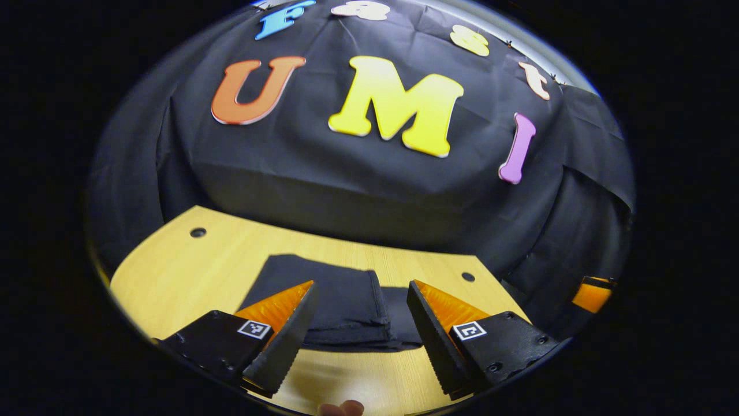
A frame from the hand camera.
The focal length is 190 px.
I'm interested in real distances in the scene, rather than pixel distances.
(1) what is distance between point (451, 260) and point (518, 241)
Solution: 16.0 inches
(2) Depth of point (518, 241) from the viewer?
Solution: 25.2 inches
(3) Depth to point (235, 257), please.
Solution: 12.8 inches
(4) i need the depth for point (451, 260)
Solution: 23.0 inches
